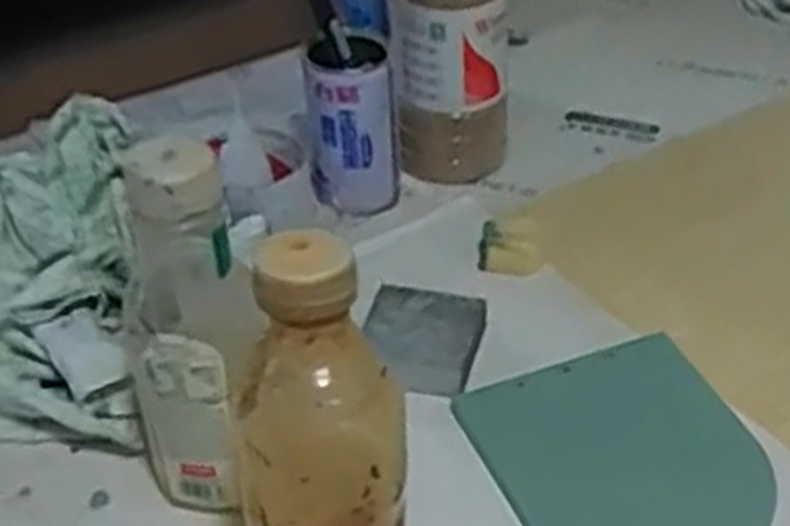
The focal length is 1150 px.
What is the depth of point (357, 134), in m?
0.805
